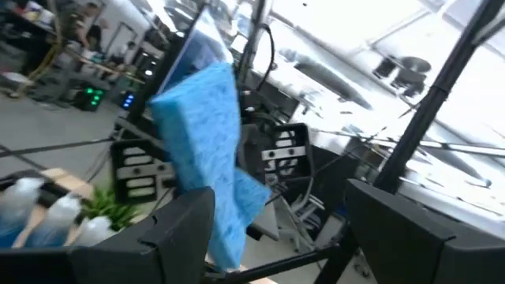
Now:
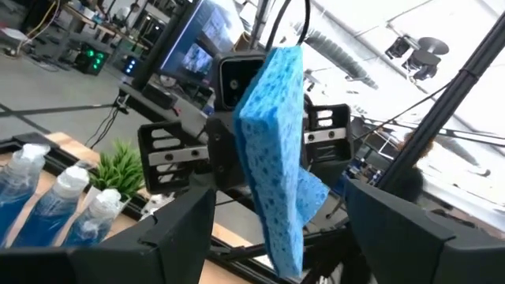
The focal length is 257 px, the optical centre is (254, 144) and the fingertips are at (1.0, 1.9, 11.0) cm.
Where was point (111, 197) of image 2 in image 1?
[101, 223]
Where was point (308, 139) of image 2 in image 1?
[268, 155]
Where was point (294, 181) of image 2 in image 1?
[229, 177]
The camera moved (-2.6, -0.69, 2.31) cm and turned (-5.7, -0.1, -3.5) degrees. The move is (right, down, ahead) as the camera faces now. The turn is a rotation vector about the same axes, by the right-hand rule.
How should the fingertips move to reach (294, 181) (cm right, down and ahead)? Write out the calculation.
Match in image 1: (229, 177)
Lens distortion: small
Without the rotation = (229, 177) rotated by (5.7, 0.1, 3.5) degrees = (228, 150)
Shift in x = 228 - 294 = -66 px
Pixels from centre = 228 - 254 = -26 px
Depth = (focal length * move right - pixels from centre * move ahead) / shift = (257 * (-2.6) - (-26) * 2.31) / (-66) = (-668.2 - (-60.06)) / (-66) = -608.14 / (-66) = 9.2 cm
Right of the camera = (x - centre x) * depth / focal length = (294 - 254) * 9.2 / 257 = 1.4 cm
Down from the camera = (y - centre y) * depth / focal length = (181 - 144) * 9.2 / 257 = 1.3 cm
Offset = (right, down, depth) - fingertips = (1.4, 1.3, 9.2) - (1.0, 1.9, 11.0) = (0.4, -0.6, -1.8) cm
Would closing now pinch that exact spot? maybe
